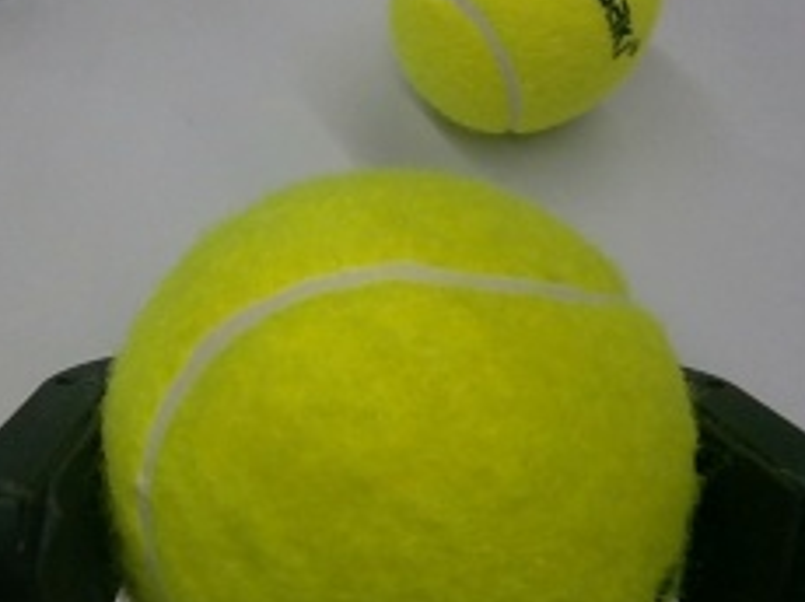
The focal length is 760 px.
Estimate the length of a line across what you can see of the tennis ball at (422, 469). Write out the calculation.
Real span ≈ 6.0 cm
Edges: (110, 469), (691, 469)
Span in pixels = 691 − 110 = 581 px
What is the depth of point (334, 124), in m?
0.22
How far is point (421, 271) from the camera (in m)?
0.07
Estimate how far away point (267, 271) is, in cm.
7.5
